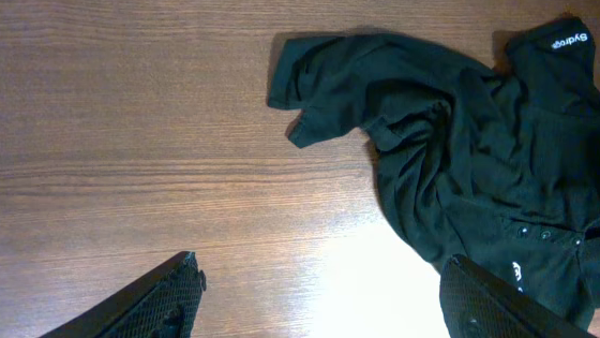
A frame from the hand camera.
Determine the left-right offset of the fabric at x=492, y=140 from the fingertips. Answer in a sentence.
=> To be in line with the fabric at x=492, y=140, the fingertips should slide 8.8 inches right.
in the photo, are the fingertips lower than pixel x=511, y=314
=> No.
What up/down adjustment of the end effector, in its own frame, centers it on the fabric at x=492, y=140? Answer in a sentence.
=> The TCP, moving up or down in gripper coordinates to center on the fabric at x=492, y=140, needs to go 4.4 inches down.
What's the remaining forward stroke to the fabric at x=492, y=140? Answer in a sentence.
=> In the gripper's forward direction, the gap from the tips to the fabric at x=492, y=140 measures 13.5 inches.
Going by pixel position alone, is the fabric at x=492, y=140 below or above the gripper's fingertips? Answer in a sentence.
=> The fabric at x=492, y=140 appears above the gripper's fingertips in the photo.
